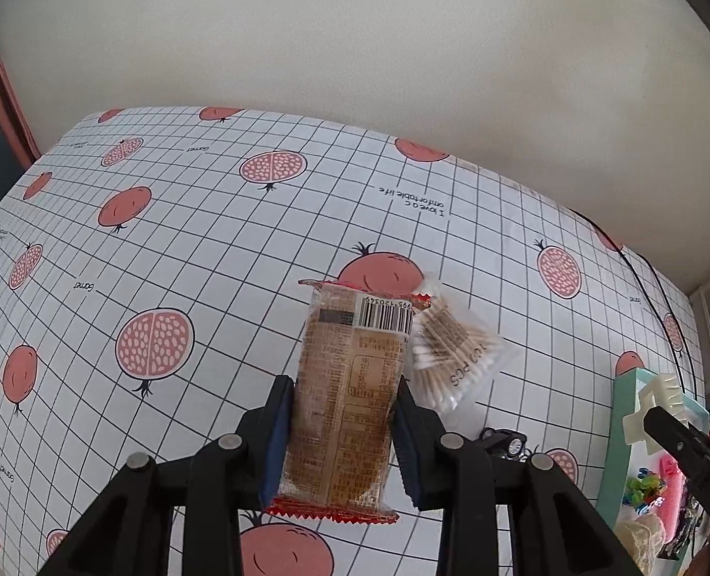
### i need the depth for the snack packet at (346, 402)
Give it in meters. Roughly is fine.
0.10

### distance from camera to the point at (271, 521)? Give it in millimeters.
146

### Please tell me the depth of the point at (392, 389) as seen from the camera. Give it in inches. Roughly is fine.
4

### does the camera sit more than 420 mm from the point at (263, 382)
No.

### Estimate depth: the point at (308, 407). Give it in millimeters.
97

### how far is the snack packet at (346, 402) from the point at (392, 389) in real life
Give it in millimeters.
16

